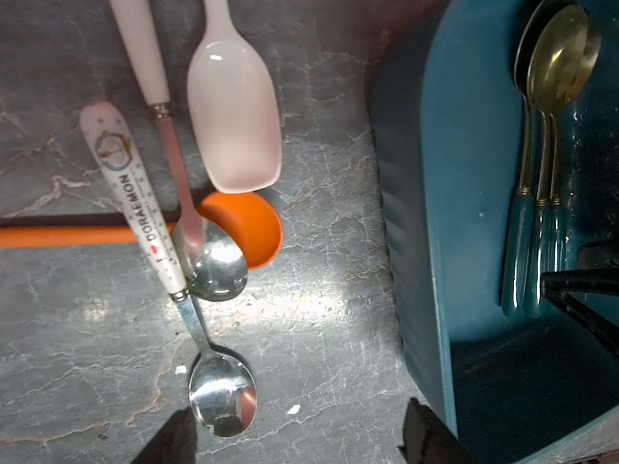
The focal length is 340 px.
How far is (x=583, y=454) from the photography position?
0.36 m

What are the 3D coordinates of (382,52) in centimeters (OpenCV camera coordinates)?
(3.7, -8.5, 17.3)

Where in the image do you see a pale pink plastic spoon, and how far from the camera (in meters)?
(234, 118), 0.147 meters

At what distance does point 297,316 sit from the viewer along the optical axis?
7.91 inches

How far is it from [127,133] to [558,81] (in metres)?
0.23

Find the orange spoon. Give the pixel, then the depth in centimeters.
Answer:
(241, 227), 16.4 centimeters

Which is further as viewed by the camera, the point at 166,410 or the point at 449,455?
the point at 166,410

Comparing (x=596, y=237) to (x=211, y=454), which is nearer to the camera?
(x=211, y=454)

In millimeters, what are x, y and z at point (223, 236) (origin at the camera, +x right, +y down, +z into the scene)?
(-40, 2, 158)

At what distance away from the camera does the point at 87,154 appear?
14.5 cm

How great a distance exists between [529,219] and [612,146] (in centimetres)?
6.5

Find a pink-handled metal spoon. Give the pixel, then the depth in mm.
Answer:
(184, 185), 151 mm

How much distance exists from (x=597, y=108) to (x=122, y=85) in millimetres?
269

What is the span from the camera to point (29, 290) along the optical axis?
15.3 cm

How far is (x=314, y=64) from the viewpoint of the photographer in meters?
0.16

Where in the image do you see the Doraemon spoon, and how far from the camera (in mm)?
[159, 227], 145 mm

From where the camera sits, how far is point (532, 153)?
0.21m

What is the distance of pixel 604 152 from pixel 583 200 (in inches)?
1.20

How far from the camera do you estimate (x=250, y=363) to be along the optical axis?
20.1cm

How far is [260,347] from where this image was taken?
0.20 metres
